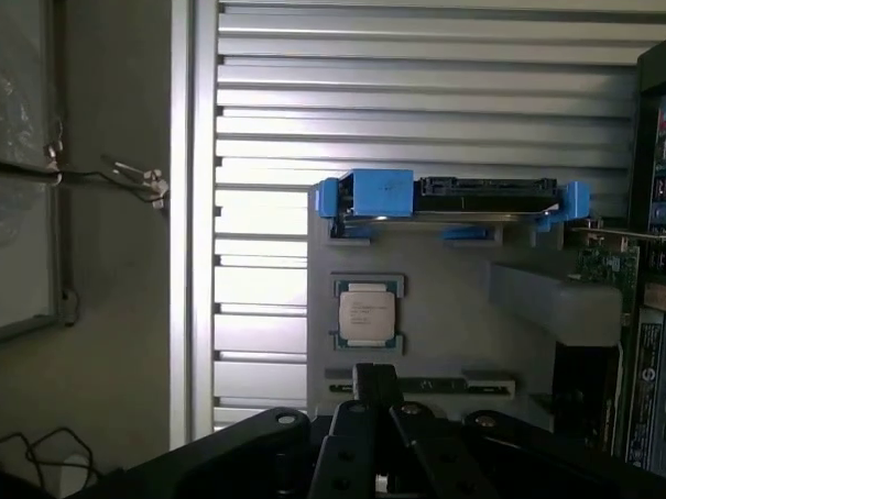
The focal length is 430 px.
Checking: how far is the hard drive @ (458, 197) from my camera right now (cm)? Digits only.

19.2

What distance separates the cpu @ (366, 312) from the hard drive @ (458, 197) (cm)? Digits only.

16.0

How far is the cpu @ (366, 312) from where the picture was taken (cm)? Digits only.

33.2

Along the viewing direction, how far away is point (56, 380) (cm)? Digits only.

122.2

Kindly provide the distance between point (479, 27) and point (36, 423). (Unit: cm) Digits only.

148.4

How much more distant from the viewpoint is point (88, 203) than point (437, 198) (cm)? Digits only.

99.5

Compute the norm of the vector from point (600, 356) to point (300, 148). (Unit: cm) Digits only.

25.9

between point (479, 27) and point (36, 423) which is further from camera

point (36, 423)

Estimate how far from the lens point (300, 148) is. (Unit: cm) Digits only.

34.8

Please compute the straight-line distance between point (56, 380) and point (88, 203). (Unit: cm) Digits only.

51.4

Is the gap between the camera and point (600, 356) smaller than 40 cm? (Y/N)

Y

